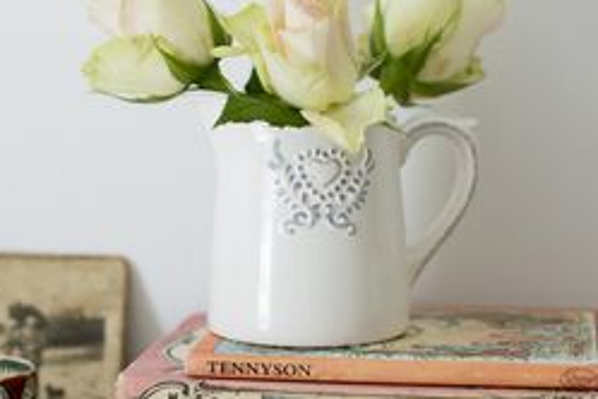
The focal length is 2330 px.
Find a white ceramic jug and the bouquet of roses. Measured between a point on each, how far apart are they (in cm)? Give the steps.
White ceramic jug: pixel (320, 231), depth ≈ 80.8 cm
Bouquet of roses: pixel (296, 46), depth ≈ 78.0 cm
Difference across the image ≈ 6.4 cm
Depth difference = 80.8 - 78.0 = 2.8 cm
Total distance = √(difference across the image² + depth difference²) = √(6.4² + 2.8²) = 7.0 cm
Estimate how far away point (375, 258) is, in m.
0.815
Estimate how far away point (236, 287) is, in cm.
82.0
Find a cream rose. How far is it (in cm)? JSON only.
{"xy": [308, 54], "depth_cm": 78.0}
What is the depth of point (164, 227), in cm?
92.0
